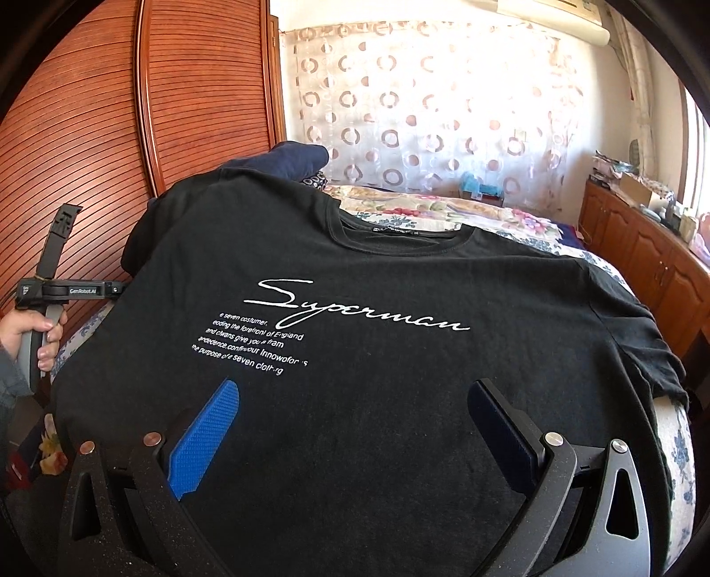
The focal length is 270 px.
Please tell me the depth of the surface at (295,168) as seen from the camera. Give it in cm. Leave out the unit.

40

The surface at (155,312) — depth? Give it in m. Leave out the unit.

0.25

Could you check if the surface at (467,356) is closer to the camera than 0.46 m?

Yes.

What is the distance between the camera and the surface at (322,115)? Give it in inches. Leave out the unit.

68

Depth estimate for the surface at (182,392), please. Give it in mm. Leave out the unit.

187

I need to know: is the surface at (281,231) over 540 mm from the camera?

No.

